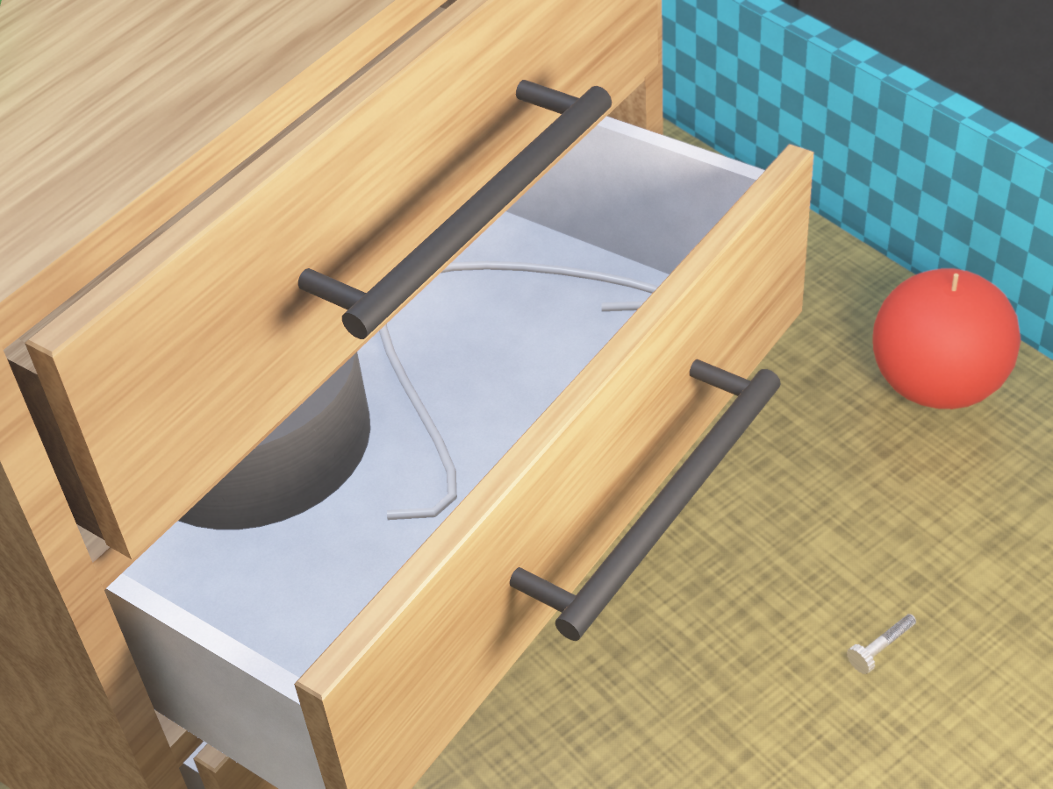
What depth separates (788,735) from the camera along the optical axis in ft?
2.407

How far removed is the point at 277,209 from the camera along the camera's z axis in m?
0.515

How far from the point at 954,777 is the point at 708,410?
202 millimetres

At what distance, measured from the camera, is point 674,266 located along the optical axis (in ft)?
2.513

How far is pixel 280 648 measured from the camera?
0.628 meters

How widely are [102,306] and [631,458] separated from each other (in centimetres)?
24.6

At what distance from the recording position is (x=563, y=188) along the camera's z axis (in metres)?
0.777

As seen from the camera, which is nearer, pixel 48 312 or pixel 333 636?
pixel 48 312

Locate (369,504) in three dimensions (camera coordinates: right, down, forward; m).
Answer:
(-0.068, 0.048, 0.679)

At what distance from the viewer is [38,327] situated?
0.604 metres

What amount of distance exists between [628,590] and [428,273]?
30.8 centimetres

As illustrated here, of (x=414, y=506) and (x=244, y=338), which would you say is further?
(x=414, y=506)

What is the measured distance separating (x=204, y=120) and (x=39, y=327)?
14.6 centimetres

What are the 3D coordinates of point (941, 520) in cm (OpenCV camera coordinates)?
(21.6, 6.5, 81.8)

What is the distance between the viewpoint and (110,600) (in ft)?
1.852

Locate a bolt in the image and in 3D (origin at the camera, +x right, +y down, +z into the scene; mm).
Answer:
(868,653), at (162, 123, 747)

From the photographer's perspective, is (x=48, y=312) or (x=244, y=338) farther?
(x=244, y=338)

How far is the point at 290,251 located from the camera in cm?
52.9
